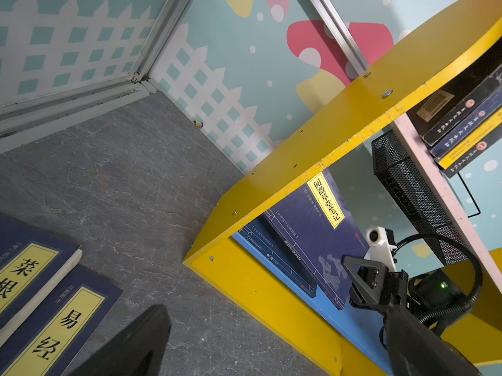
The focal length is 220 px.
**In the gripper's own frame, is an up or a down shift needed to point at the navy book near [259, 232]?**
down

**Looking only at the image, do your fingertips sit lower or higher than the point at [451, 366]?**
higher

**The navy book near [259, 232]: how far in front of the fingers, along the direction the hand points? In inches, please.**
9.4 inches

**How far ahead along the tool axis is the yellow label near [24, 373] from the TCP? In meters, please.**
0.066 meters

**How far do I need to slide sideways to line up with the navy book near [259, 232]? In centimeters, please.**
left: 2.3 centimeters

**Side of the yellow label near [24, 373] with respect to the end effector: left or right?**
left

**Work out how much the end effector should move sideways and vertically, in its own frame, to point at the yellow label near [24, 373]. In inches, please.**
left: 9.9 inches, down: 6.5 inches

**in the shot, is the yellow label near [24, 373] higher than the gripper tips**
no

